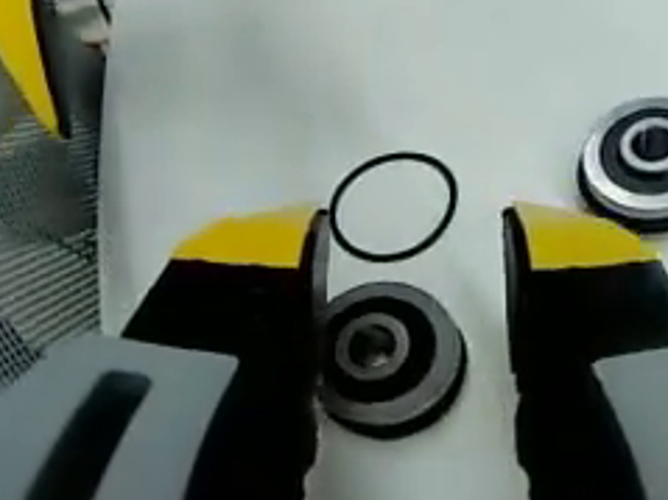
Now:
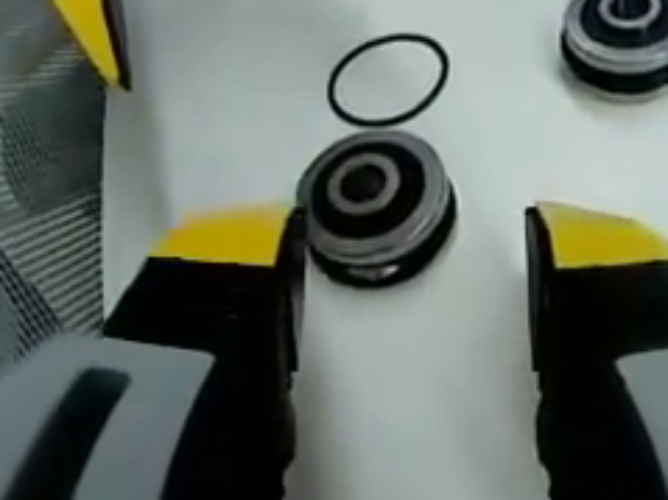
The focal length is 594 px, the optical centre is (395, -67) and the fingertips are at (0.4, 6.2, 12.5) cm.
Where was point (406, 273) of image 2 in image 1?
[420, 425]
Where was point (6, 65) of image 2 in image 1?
out of view
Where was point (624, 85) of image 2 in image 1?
[647, 225]
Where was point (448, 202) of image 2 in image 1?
[459, 359]
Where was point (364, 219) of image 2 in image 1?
[376, 384]
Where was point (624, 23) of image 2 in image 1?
[647, 166]
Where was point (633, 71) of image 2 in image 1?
[657, 216]
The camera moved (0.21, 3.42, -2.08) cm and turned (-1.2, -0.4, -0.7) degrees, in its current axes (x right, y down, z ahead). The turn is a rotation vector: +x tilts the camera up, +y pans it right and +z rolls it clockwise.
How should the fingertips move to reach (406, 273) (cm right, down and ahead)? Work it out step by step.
Match in image 1: (420, 425)
Lens distortion: too large to triangulate
Depth ≈ 13.1 cm
Right of the camera ≈ 0.3 cm
Down from the camera ≈ 8.5 cm
Offset = (right, down, depth) - fingertips = (0.3, 8.5, 13.1) - (0.4, 6.2, 12.5) = (-0.1, 2.3, 0.6) cm
Would closing now pinch that exact spot? no
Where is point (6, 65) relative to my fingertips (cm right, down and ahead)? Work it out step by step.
Match in image 1: out of view, so can't triangulate
Depth ≈ 23.3 cm
Right of the camera ≈ -18.5 cm
Down from the camera ≈ 6.3 cm
Offset = (right, down, depth) - fingertips = (-18.5, 6.3, 23.3) - (0.4, 6.2, 12.5) = (-18.9, 0.1, 10.8) cm
Would closing now pinch that exact spot? no
